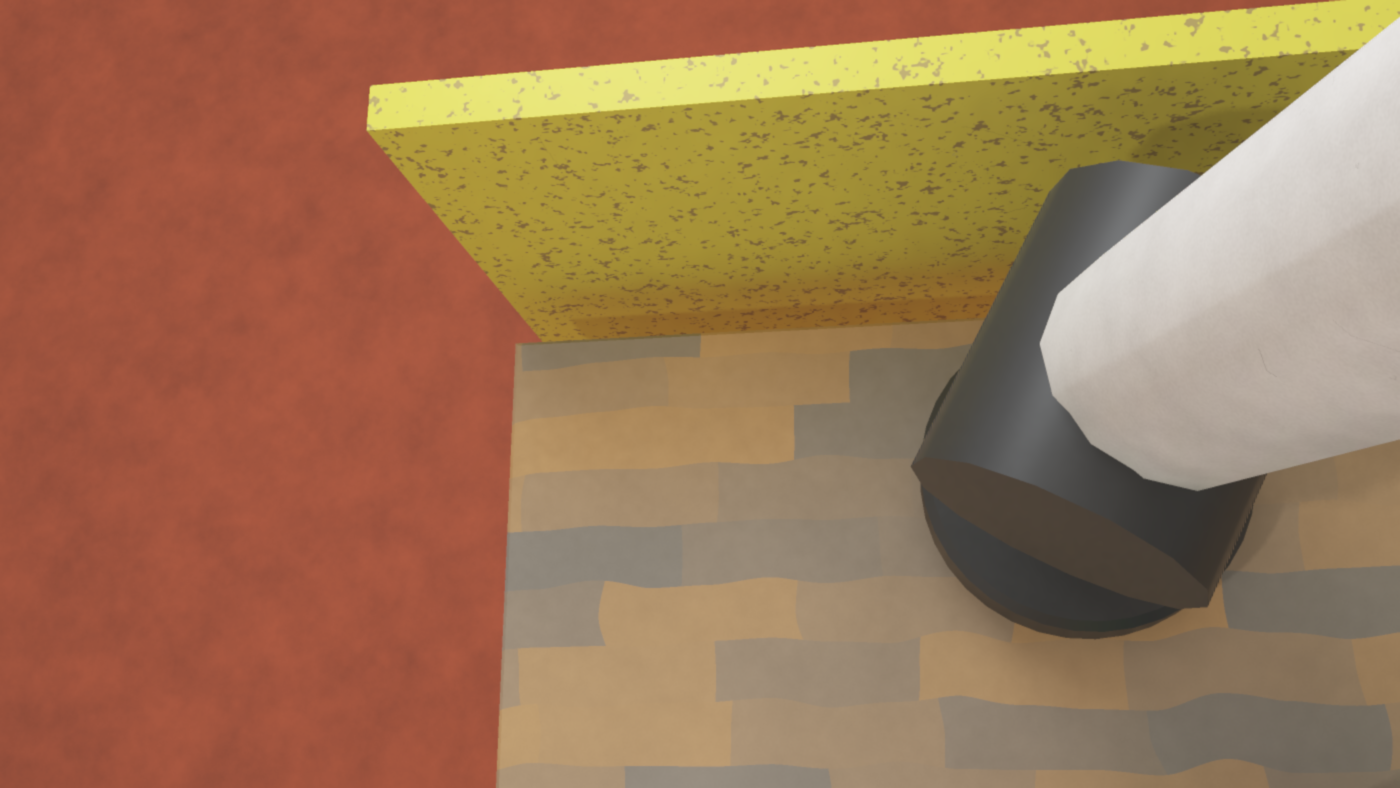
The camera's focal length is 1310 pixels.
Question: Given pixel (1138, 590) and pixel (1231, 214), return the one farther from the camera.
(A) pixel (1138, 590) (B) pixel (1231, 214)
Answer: A

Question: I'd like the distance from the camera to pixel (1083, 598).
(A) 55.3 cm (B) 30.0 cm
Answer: A

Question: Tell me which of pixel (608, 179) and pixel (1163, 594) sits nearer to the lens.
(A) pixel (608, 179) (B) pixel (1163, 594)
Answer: B

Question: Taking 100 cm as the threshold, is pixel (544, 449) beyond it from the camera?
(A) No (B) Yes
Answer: A

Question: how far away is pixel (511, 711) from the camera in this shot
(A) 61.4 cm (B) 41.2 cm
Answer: A

